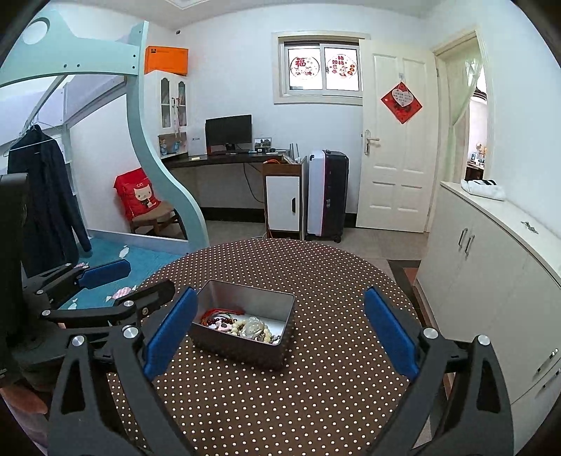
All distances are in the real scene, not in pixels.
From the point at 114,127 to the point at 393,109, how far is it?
2.516 metres

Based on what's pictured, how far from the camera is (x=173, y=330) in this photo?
78 millimetres

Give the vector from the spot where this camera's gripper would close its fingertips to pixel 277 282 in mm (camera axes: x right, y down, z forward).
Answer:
(-7, 71, 297)

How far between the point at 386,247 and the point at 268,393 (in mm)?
1931

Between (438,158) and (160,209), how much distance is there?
2.735 meters

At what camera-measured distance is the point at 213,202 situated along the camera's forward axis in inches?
100.25

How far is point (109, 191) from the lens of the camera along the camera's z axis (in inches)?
54.41

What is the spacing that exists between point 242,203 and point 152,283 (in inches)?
83.11

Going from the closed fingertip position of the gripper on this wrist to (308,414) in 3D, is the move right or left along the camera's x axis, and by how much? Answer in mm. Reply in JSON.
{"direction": "right", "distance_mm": 33}

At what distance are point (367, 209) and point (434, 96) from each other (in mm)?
1436

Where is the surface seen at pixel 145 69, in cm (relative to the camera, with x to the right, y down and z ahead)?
(-130.2, -153.9, 135.1)

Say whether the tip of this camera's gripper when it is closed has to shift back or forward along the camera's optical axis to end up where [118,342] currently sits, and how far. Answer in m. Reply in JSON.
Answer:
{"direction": "back", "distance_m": 0.075}

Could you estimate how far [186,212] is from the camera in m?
0.880

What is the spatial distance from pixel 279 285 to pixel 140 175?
190.4 cm

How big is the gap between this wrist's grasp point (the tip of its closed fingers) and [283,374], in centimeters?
19.5

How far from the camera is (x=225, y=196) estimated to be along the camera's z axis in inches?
97.61

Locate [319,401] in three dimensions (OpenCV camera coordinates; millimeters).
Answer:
(49, 213, 202)

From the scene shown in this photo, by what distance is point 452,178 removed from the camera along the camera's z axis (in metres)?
1.684

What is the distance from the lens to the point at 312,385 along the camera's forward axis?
0.225 m

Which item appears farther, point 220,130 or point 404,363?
point 220,130

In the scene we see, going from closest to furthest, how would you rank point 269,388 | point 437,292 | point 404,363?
point 404,363 → point 269,388 → point 437,292

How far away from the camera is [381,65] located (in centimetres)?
144.9

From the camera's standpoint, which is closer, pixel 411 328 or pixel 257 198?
pixel 411 328

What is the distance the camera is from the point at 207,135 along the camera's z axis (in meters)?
2.065

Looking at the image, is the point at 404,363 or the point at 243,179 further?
the point at 243,179

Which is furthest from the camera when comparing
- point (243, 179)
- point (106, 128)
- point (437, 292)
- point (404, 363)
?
point (243, 179)

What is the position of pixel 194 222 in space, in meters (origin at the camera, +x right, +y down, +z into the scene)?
(-0.376, -0.028, 0.897)
